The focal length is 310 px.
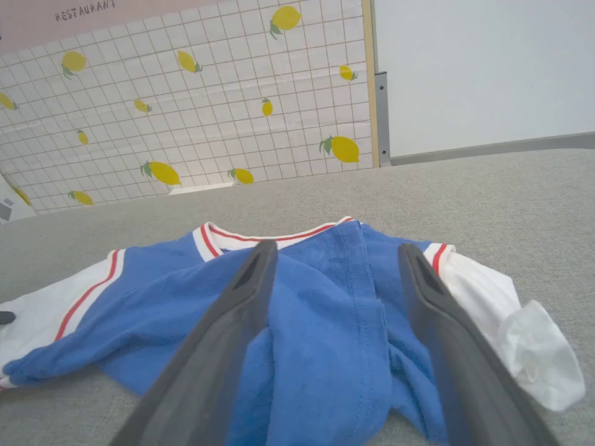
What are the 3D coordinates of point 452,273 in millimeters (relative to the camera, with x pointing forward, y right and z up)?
(195, 104, -34)

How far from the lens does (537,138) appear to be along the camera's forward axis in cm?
90.2

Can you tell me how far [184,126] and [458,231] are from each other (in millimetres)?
791

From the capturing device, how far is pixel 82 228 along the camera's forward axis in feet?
1.372

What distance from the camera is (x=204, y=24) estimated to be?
0.705 m

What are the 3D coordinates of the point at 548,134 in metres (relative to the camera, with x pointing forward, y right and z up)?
(0.891, 0.801, 0.286)

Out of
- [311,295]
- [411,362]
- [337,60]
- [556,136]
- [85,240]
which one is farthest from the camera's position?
[556,136]

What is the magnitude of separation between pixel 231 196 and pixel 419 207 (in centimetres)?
23.9

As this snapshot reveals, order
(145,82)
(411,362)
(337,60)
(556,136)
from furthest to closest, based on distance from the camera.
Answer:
1. (556,136)
2. (145,82)
3. (337,60)
4. (411,362)

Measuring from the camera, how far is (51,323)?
254 mm

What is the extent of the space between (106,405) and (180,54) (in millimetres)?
774

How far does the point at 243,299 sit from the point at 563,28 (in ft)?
3.670

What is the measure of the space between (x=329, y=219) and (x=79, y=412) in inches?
9.62

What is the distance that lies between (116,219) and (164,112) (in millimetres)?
524

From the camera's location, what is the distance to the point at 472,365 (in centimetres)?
6.1

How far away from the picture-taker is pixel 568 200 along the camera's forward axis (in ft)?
0.901

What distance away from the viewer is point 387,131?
93.3 centimetres

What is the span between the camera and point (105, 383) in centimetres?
21.4

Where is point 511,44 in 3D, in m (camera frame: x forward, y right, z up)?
(0.771, 0.588, 0.495)

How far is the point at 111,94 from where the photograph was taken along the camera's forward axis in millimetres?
825

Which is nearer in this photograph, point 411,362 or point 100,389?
point 411,362

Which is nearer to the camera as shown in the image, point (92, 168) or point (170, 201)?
point (170, 201)

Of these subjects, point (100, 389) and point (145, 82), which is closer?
point (100, 389)
